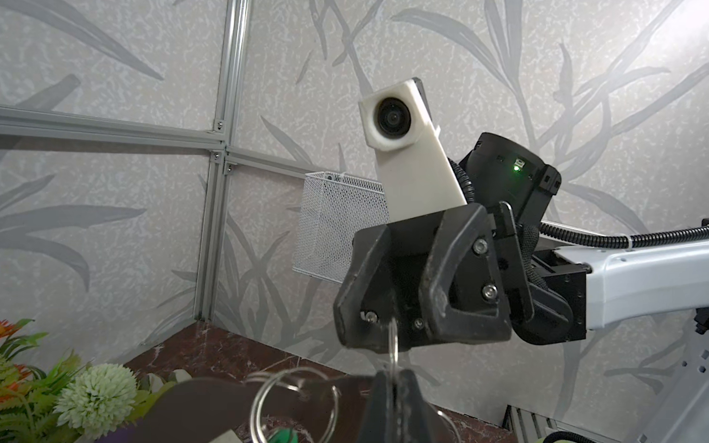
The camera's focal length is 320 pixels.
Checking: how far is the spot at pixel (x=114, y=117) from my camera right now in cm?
56.3 cm
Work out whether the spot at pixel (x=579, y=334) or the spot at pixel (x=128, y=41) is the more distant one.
The spot at pixel (x=128, y=41)
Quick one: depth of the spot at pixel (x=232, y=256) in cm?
82.3 cm
